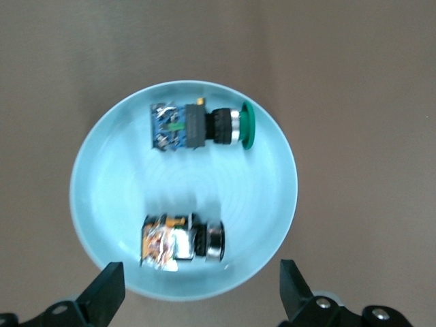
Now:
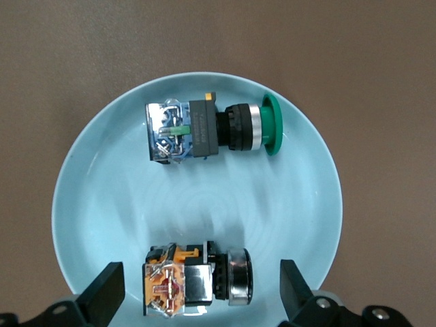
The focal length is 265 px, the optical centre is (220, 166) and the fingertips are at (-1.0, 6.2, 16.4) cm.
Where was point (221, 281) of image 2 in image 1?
[201, 242]
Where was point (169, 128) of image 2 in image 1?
[167, 124]
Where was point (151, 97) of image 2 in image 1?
[154, 97]
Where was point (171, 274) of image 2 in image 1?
[163, 235]
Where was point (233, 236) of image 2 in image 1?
[212, 209]
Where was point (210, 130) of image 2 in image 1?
[200, 128]
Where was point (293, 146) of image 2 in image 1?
[263, 143]
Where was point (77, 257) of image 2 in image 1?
[88, 220]
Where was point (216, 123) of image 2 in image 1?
[204, 122]
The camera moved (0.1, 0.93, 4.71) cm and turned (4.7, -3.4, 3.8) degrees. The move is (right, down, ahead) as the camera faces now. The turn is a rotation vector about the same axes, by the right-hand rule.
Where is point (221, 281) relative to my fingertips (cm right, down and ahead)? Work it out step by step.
In image 1: (201, 242)
Lens distortion: small
Corrected for the turn = (201, 242) rotated by (-4.7, 3.4, -3.8) degrees = (222, 267)
Parallax in y = 267 - 281 = -14 px
Pixels from centre = 267 - 166 = 101 px
Depth = (focal length * move down - pixels from centre * move ahead) / parallax = (265 * 0.93 - 101 * 4.71) / (-14) = (246.45 - 475.71) / (-14) = -229.26 / (-14) = 16.4 cm
Right of the camera = (x - centre x) * depth / focal length = (221 - 220) * 16.4 / 265 = 0.1 cm
Down from the camera = (y - centre y) * depth / focal length = (281 - 166) * 16.4 / 265 = 7.1 cm
From the fingertips = (right, down, depth) - fingertips = (0.1, 7.1, 16.4) - (-1.0, 6.2, 16.4) = (1.1, 0.9, 0.0) cm
Is that point where the fingertips would close? yes
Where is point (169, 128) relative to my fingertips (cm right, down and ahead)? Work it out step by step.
In image 1: (167, 124)
Lens distortion: small
Corrected for the turn = (167, 124) rotated by (-4.7, 3.4, -3.8) degrees = (182, 149)
Parallax in y = 149 - 128 = 21 px
Pixels from centre = 149 - 166 = -17 px
Depth = (focal length * move down - pixels from centre * move ahead) / parallax = (265 * 0.93 - (-17) * 4.71) / 21 = (246.45 - (-80.07)) / 21 = 326.52 / 21 = 15.5 cm
Right of the camera = (x - centre x) * depth / focal length = (169 - 220) * 15.5 / 265 = -3.0 cm
Down from the camera = (y - centre y) * depth / focal length = (128 - 166) * 15.5 / 265 = -2.2 cm
From the fingertips = (right, down, depth) - fingertips = (-3.0, -2.2, 15.5) - (-1.0, 6.2, 16.4) = (-2.0, -8.4, -0.9) cm
Is that point where the fingertips would close? no
